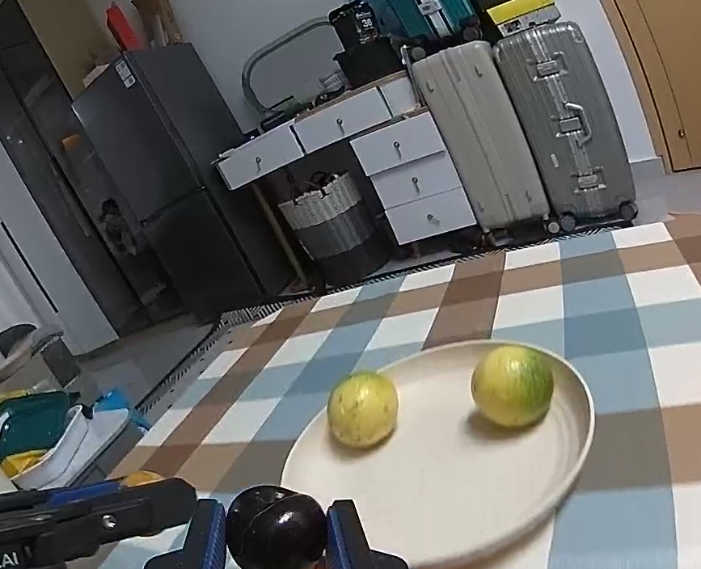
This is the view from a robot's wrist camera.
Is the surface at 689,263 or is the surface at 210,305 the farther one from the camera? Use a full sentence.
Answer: Between the surface at 689,263 and the surface at 210,305, the one lying at greater depth is the surface at 210,305.
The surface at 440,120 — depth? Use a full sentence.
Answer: The distance between the camera and the surface at 440,120 comes out to 1.77m.
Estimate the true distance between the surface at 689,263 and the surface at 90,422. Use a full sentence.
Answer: The Euclidean distance from the surface at 689,263 to the surface at 90,422 measures 1.05m.
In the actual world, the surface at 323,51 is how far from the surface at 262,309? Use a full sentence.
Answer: The vector from the surface at 323,51 to the surface at 262,309 has a length of 1.30m.
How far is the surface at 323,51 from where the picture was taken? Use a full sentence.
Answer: The surface at 323,51 appears at a camera distance of 2.21m.
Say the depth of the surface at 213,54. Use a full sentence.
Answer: The picture puts the surface at 213,54 at a depth of 2.40m.
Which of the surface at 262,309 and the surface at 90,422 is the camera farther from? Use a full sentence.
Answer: Checking the surface at 262,309 against the surface at 90,422, the farther from the camera turns out to be the surface at 262,309.
